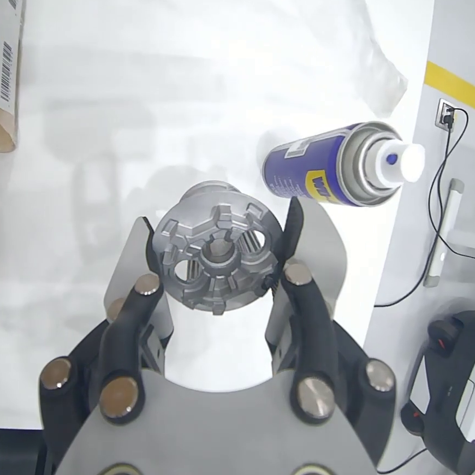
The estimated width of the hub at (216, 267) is 0.052 metres.
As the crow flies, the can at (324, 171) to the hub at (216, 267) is 0.078 metres.
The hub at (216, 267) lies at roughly 0.106 metres from the camera.
